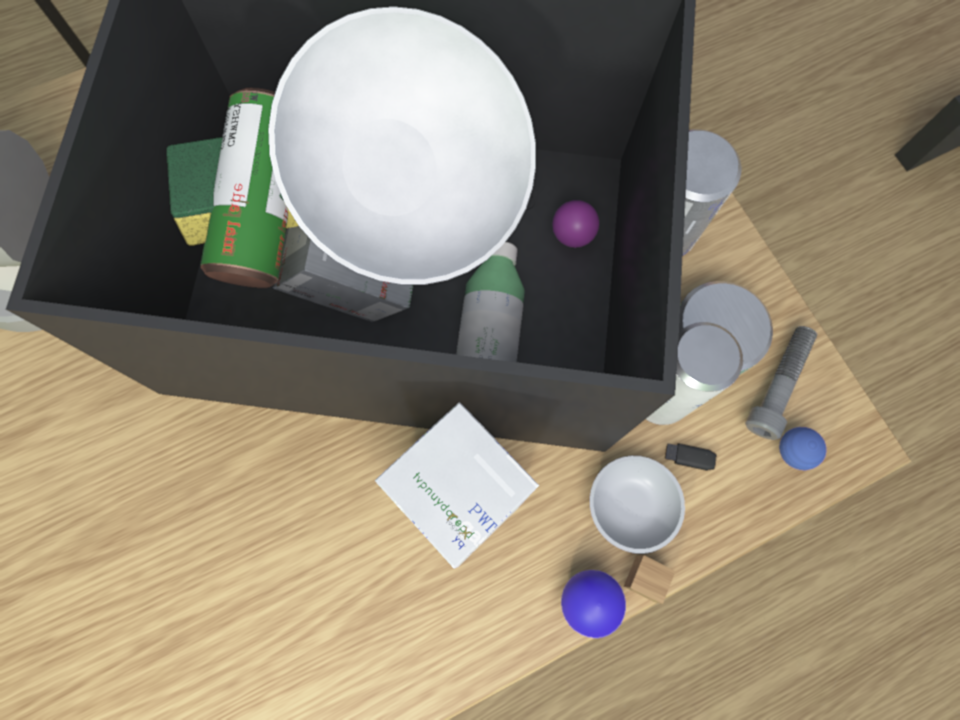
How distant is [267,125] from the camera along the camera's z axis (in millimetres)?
498

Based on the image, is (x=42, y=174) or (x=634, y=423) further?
(x=42, y=174)

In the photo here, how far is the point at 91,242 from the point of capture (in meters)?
0.488

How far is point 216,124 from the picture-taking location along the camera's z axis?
26.08 inches

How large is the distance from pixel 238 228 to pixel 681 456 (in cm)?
40.4

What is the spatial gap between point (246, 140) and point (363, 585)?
36.1 cm

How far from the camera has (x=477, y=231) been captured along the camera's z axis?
0.522 meters

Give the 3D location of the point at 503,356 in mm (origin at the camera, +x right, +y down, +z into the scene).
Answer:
(20, -3, 595)

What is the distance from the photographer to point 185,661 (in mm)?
573

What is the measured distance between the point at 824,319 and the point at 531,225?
3.654 ft

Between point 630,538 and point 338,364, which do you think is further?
point 630,538

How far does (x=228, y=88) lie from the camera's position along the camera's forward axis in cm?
67.4

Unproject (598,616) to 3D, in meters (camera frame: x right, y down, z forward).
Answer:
(0.090, 0.196, 0.541)

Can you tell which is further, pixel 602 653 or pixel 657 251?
pixel 602 653

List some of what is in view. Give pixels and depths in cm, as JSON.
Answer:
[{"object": "cube", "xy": [649, 579], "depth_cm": 57.0}, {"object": "plug", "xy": [691, 456], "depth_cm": 61.7}]

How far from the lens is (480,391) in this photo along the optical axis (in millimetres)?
467

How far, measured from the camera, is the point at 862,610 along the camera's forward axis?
1381 mm

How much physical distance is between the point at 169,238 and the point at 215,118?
13.7 centimetres
